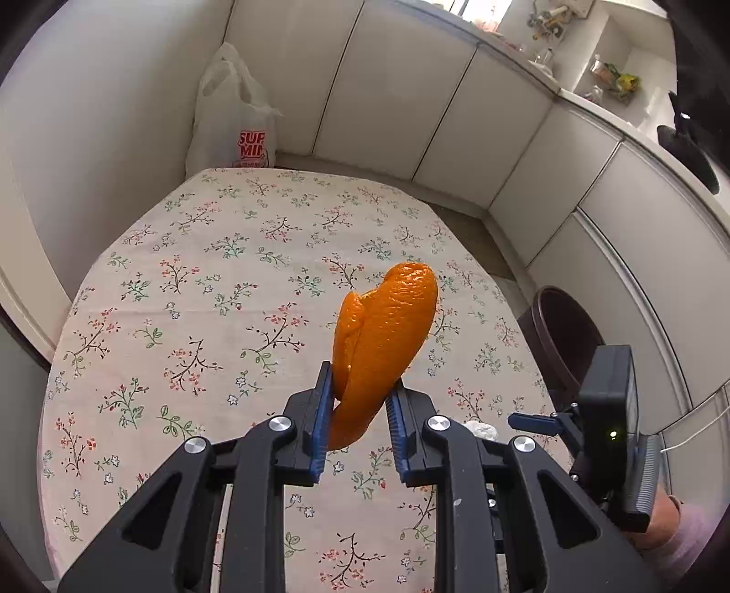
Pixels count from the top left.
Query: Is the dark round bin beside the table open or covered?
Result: Open
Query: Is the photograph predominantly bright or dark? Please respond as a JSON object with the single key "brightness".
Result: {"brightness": "bright"}
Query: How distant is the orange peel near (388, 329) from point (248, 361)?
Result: 19 centimetres
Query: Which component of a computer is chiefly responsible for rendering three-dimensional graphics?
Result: The graphics processing unit (GPU)
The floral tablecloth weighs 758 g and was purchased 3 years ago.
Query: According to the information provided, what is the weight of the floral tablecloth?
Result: The floral tablecloth weighs 758 g.
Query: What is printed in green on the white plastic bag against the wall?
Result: The printing is red, not green.
